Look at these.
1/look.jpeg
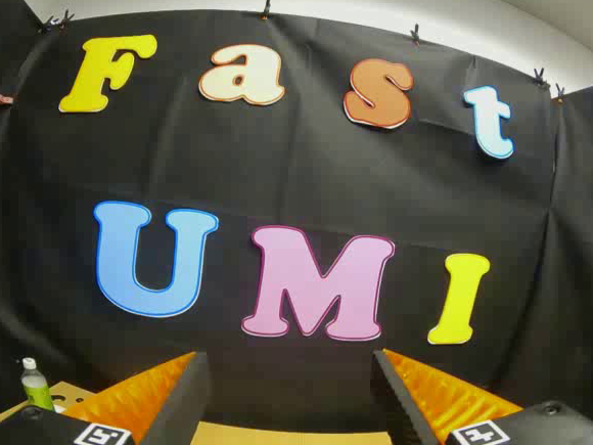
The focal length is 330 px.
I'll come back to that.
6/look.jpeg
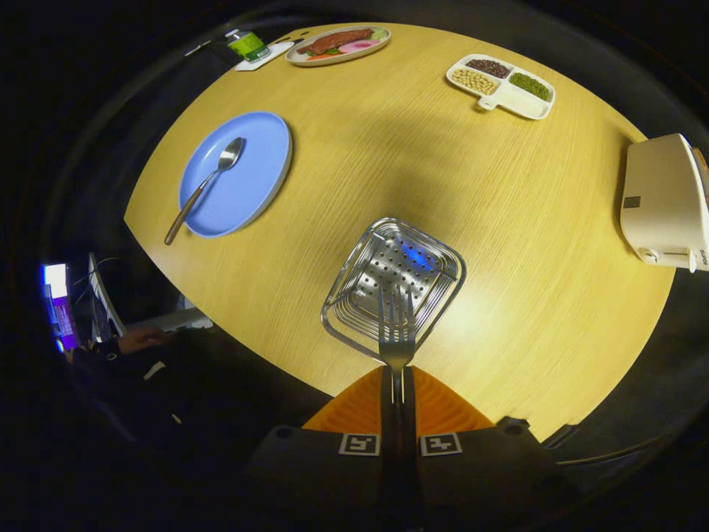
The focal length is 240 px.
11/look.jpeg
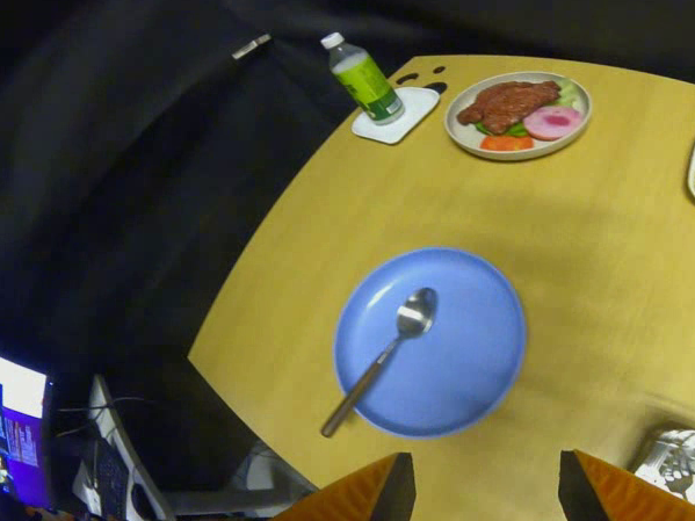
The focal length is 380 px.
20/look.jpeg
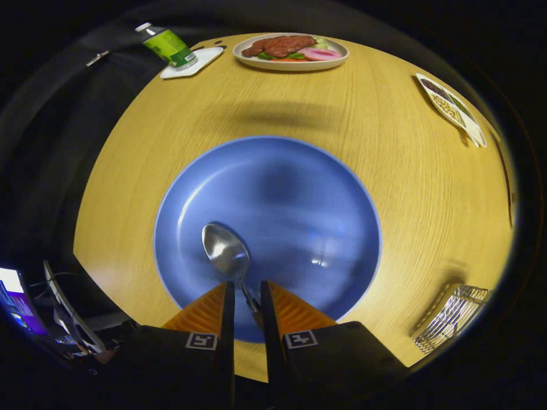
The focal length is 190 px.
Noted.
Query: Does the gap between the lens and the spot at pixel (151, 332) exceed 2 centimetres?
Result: Yep.
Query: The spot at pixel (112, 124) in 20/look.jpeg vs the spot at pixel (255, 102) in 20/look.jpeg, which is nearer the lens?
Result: The spot at pixel (255, 102) in 20/look.jpeg.
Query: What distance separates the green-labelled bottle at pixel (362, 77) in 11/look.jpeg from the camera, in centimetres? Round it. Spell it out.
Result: Fifty centimetres.
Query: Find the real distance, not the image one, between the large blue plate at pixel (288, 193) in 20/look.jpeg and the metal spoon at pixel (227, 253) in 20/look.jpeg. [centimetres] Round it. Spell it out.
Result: Nine centimetres.
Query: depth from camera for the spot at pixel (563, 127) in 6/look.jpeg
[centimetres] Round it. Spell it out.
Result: Nineteen centimetres.
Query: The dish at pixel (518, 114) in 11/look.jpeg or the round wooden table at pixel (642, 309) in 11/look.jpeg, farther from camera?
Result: The dish.
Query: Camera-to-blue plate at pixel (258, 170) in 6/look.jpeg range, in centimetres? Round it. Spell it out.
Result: Twenty-nine centimetres.
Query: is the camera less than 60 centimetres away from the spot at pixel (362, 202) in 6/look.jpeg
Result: Yep.
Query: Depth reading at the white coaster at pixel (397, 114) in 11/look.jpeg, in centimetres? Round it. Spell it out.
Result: Fifty-eight centimetres.
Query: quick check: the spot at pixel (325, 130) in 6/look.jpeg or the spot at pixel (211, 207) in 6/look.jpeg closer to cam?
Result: The spot at pixel (325, 130) in 6/look.jpeg.
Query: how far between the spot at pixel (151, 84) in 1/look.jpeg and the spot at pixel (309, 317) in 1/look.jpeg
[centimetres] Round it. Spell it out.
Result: Eighty-one centimetres.
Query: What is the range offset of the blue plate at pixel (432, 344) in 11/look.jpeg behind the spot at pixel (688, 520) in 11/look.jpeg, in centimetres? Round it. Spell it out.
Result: Thirty-two centimetres.
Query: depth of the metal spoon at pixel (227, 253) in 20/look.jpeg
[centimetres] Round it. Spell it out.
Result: Sixteen centimetres.
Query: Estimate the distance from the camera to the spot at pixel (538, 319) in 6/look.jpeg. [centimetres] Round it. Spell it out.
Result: Twenty-two centimetres.
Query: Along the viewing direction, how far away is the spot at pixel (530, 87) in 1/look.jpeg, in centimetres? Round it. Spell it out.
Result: Eighty-eight centimetres.
